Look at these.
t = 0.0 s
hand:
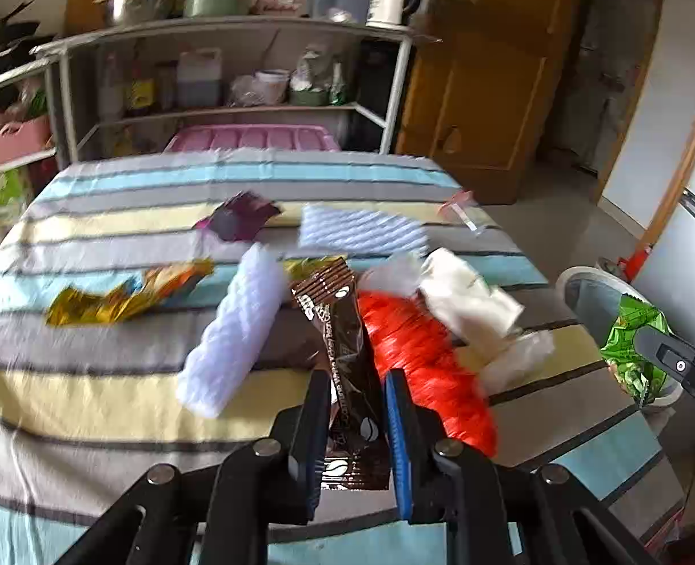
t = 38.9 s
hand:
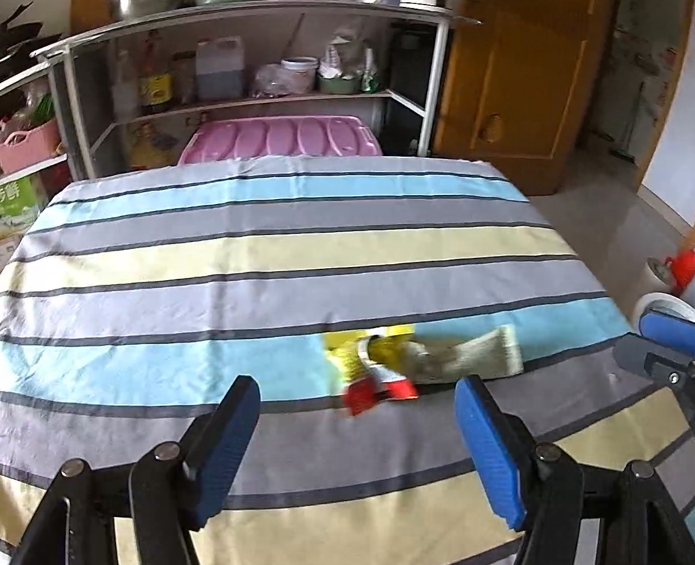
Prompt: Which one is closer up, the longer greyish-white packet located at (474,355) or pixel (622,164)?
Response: the longer greyish-white packet located at (474,355)

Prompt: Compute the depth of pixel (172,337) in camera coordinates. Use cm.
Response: 20.1 cm

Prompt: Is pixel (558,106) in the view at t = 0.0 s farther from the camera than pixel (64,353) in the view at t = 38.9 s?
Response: yes

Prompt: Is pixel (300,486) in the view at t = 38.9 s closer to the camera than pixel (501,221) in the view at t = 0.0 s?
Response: yes

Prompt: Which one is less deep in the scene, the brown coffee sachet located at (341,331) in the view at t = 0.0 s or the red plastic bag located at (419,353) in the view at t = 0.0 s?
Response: the brown coffee sachet

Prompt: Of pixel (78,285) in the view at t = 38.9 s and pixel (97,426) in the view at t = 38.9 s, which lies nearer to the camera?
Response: pixel (97,426) in the view at t = 38.9 s

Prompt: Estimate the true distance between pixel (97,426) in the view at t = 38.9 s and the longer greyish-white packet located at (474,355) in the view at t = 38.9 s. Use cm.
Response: 22.3 cm

